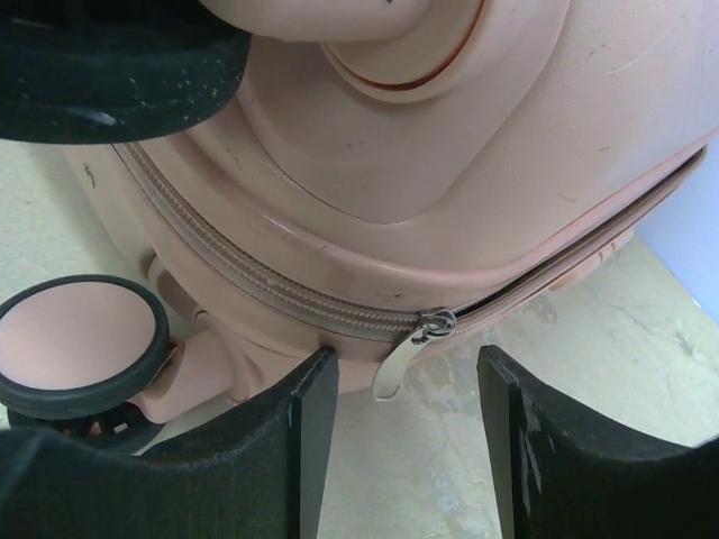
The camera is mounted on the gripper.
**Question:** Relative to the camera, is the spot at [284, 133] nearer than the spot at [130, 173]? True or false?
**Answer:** true

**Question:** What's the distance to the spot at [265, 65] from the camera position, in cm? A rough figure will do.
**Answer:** 10cm

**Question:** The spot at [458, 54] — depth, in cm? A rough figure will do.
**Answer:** 7cm

